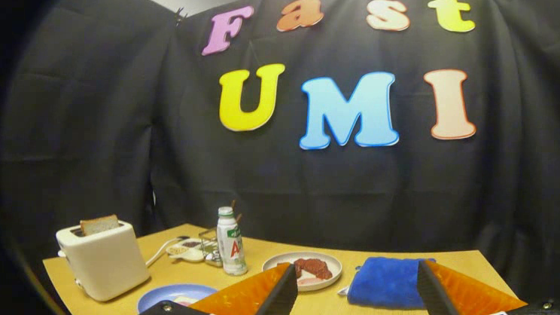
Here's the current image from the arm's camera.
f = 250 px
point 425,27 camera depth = 73.6 cm
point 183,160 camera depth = 111.0 cm
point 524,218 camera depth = 50.3 cm
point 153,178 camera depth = 122.1 cm
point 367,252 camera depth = 68.3 cm
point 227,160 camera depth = 102.8 cm
